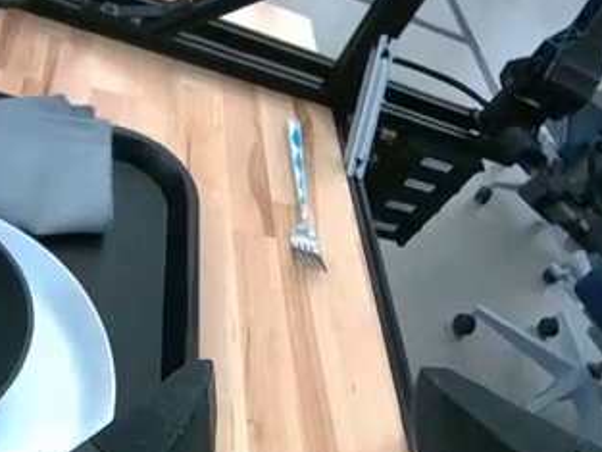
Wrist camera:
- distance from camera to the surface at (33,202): 44.9 centimeters
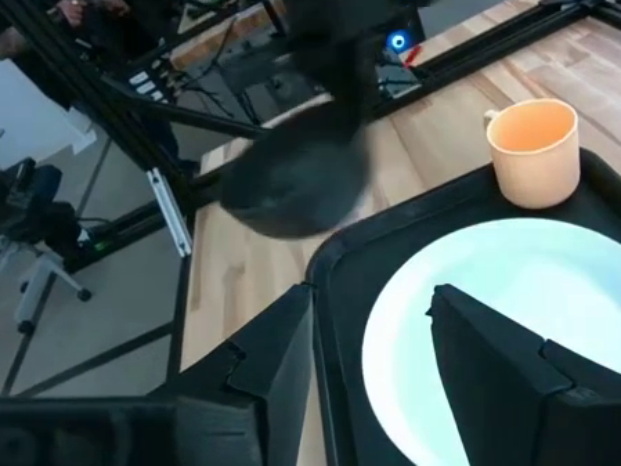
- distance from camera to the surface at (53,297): 274.6 centimeters
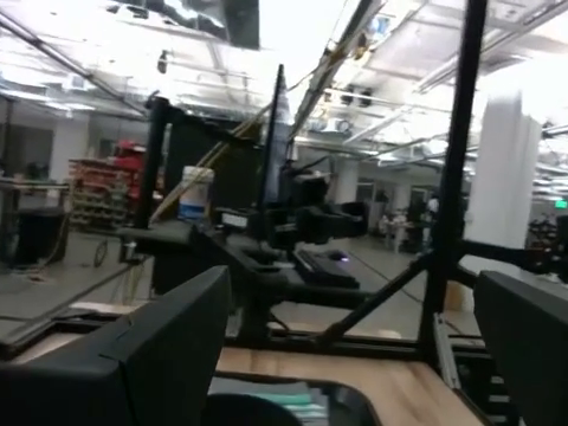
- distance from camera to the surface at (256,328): 68.6 centimeters
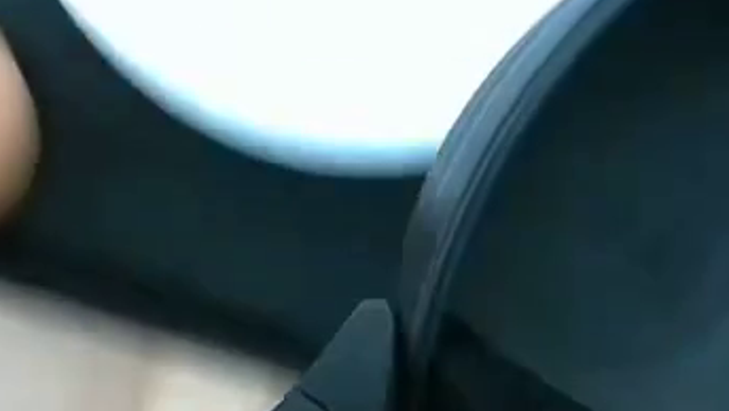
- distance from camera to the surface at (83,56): 26.3 centimeters
